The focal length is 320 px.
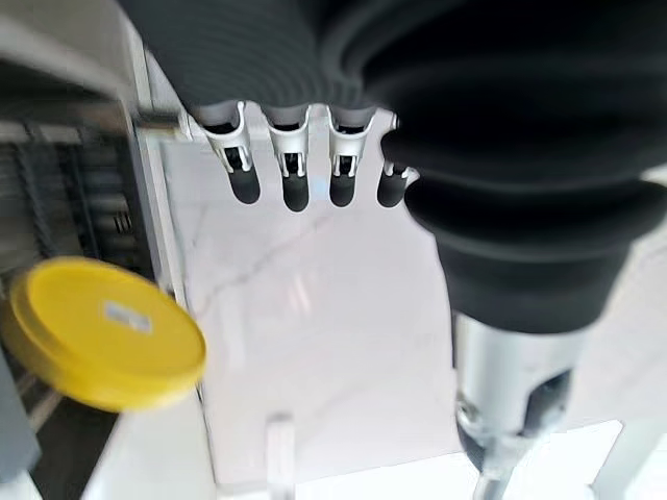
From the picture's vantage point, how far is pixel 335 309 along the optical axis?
0.740 m

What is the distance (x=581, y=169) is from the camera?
1.81 inches

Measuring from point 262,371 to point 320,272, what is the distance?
0.278m

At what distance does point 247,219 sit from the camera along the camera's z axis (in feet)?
2.027

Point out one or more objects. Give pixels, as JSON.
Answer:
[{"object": "plate", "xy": [100, 348]}]

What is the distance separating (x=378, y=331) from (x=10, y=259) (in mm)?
663

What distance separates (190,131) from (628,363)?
137.4cm

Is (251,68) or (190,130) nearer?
(251,68)

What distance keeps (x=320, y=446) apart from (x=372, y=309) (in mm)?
440

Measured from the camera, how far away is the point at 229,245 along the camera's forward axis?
628 millimetres

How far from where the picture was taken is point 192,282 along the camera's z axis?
25.05 inches

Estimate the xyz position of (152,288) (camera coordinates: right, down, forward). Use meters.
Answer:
(-0.229, 0.024, 0.394)

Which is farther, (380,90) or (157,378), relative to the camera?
(157,378)

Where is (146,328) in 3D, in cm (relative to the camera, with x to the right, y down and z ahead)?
(-19.6, 6.2, 32.8)

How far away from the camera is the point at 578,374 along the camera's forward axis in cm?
99.3

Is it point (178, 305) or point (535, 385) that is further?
point (178, 305)

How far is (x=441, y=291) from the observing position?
31.05 inches

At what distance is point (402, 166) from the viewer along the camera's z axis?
6.6cm
